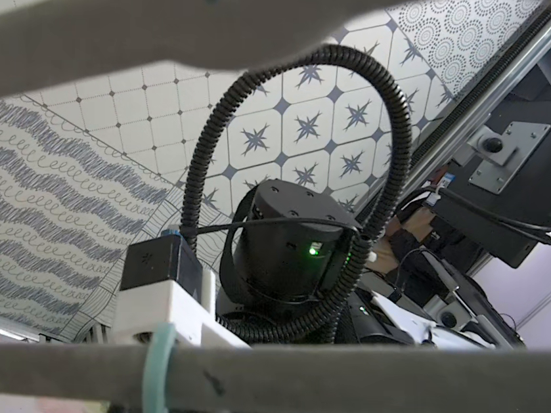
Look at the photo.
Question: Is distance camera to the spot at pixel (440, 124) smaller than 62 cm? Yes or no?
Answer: no

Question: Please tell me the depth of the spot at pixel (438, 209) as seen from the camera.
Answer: The spot at pixel (438, 209) sits about 81.7 cm away.

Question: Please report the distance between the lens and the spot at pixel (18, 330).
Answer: Depth: 58.3 cm.

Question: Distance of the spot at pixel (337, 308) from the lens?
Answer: That's 28.1 cm.

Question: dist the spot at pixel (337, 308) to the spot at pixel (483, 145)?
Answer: Estimated: 61.5 cm.

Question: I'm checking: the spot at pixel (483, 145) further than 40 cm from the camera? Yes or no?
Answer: yes

